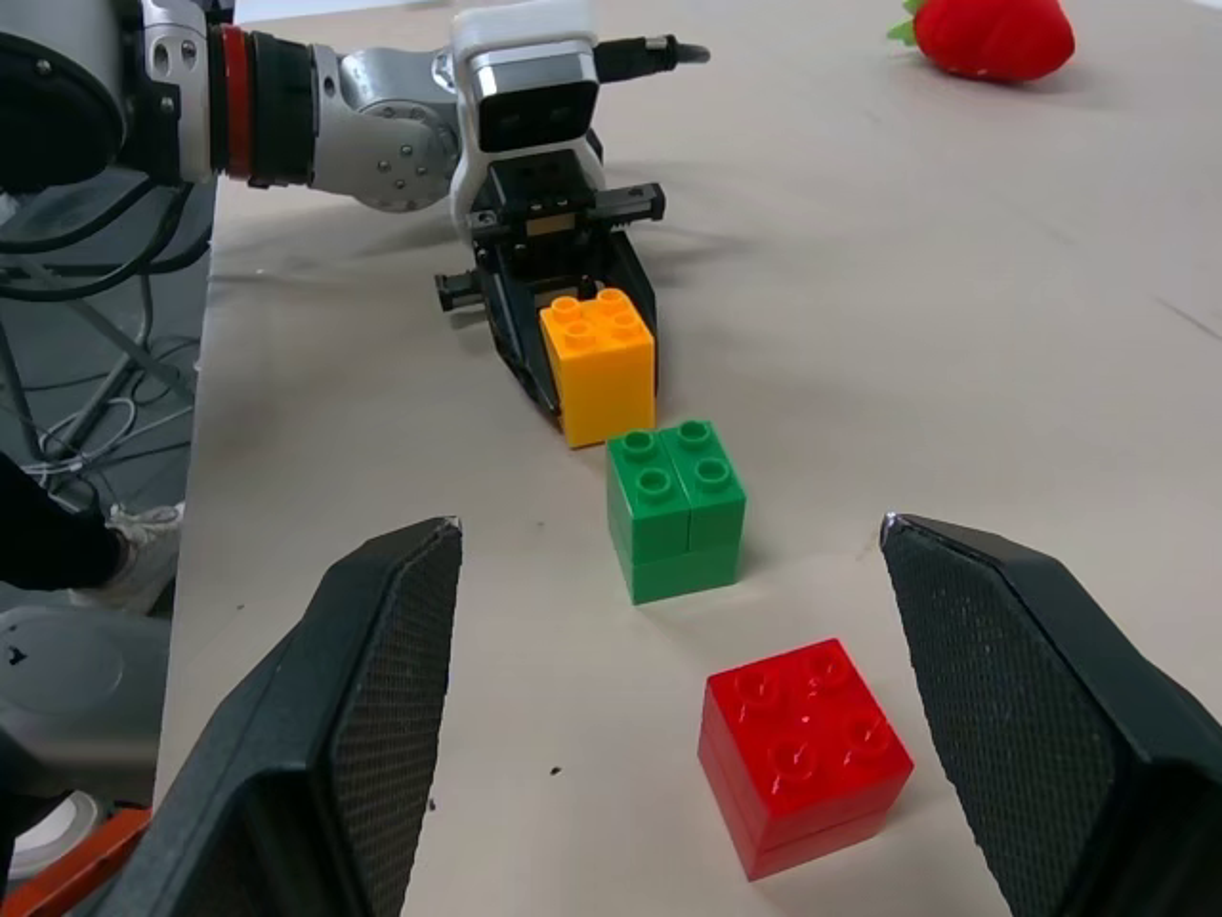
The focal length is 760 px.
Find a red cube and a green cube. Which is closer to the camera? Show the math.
Red cube: pixel (804, 759), depth ~ 14.2 cm
Green cube: pixel (715, 491), depth ~ 19.3 cm
Comparison: 14.2 < 19.3
Closer: red cube
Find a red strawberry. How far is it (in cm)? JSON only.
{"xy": [982, 39], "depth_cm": 46.0}
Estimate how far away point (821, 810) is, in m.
0.14
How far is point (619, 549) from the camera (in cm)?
21.6
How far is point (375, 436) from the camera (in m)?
0.26
